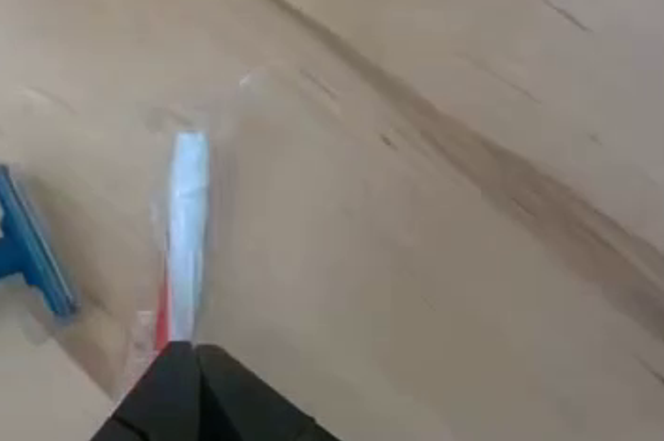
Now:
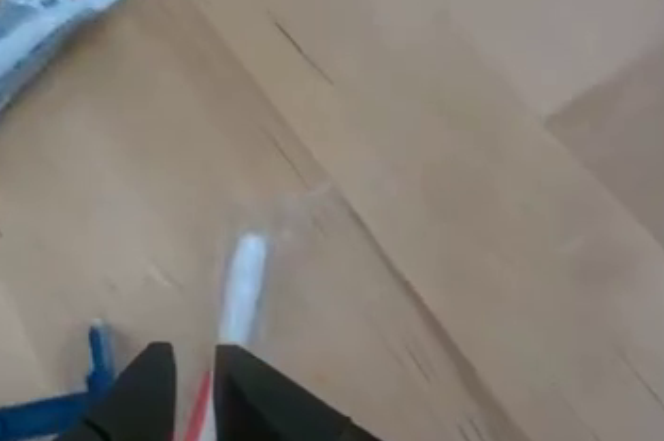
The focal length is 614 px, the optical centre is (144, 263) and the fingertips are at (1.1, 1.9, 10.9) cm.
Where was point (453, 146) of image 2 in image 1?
out of view
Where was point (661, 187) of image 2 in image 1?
out of view
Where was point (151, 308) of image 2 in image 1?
[44, 136]
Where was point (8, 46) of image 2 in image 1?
out of view
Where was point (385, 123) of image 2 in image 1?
out of view
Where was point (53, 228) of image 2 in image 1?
out of view
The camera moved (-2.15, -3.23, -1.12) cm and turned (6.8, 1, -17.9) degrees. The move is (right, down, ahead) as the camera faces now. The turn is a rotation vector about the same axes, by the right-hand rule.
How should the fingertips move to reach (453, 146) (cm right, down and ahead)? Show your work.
Match in image 1: out of view, so can't triangulate
Depth: about 14.7 cm
Right of the camera = (x - centre x) * depth / focal length = (453 - 144) * 14.7 / 614 = 7.4 cm
Down from the camera = (y - centre y) * depth / focal length = (146 - 263) * 14.7 / 614 = -2.8 cm
From the fingertips = (right, down, depth) - fingertips = (7.4, -2.8, 14.7) - (1.1, 1.9, 10.9) = (6.3, -4.7, 3.8) cm
If I closed now, would that point be between the fingertips? no
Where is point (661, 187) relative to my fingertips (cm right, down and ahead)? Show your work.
Match in image 1: out of view, so can't triangulate
Depth: about 13.2 cm
Right of the camera: about 11.3 cm
Down from the camera: about -1.6 cm
From the fingertips = (right, down, depth) - fingertips = (11.3, -1.6, 13.2) - (1.1, 1.9, 10.9) = (10.2, -3.5, 2.3) cm
If I closed now, would that point be between the fingertips? no
